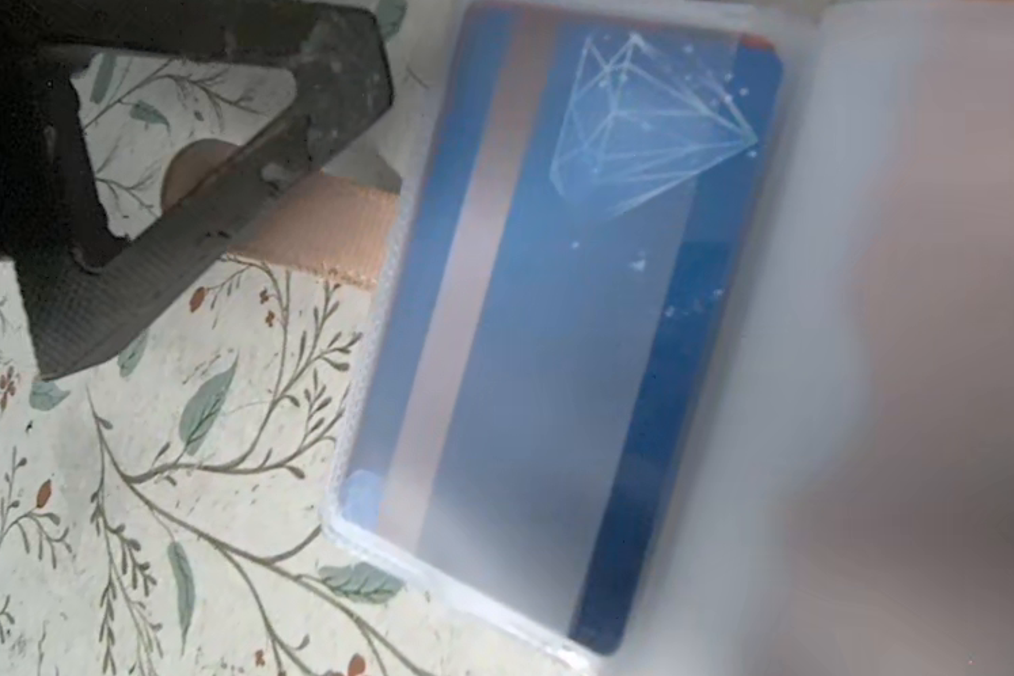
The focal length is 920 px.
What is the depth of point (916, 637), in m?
0.098
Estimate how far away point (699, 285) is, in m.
0.131
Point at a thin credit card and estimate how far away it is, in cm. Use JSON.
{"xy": [597, 144], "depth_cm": 14.3}
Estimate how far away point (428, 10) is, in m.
0.212
